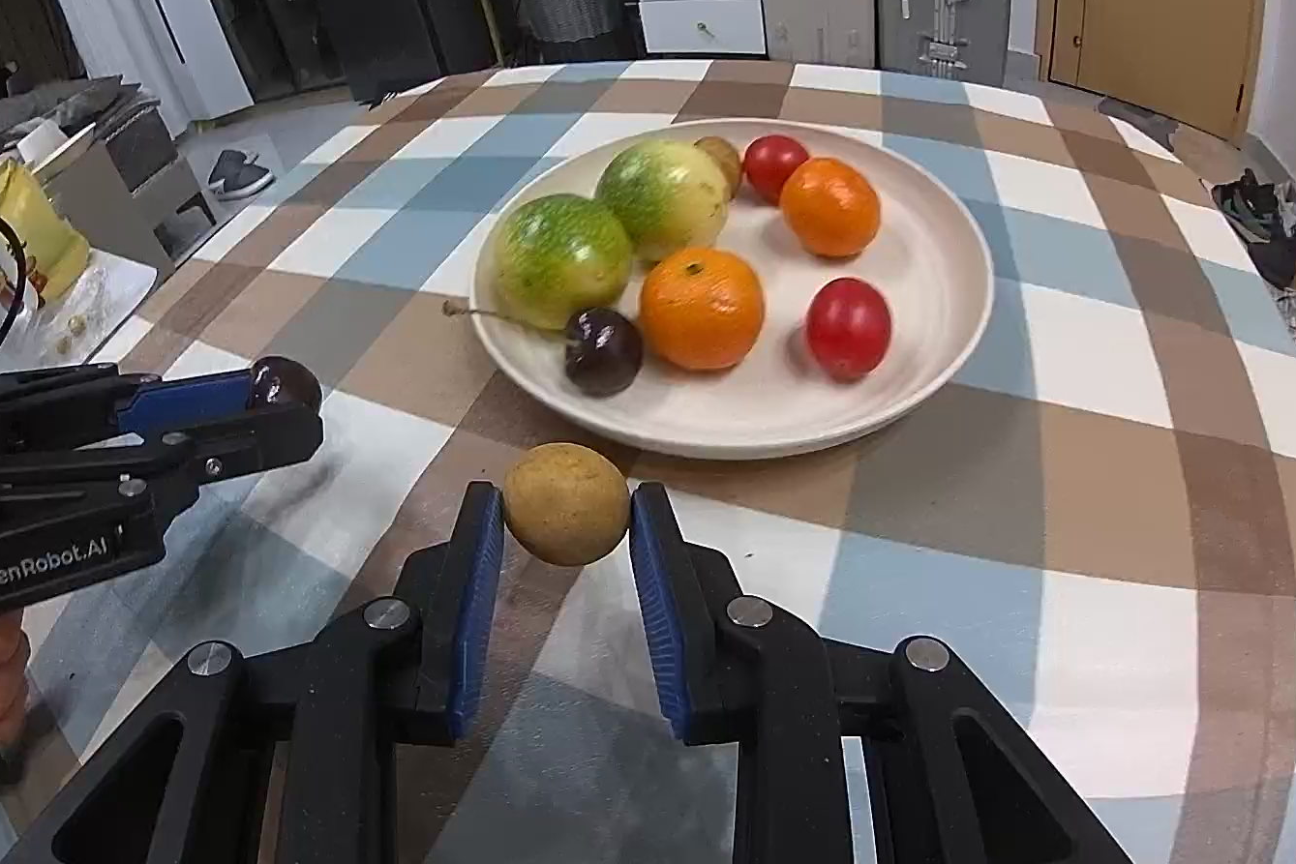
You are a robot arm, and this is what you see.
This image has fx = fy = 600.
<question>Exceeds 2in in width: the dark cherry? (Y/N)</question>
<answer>N</answer>
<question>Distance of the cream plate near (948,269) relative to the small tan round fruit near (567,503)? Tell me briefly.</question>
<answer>Looks like 7.6in.</answer>
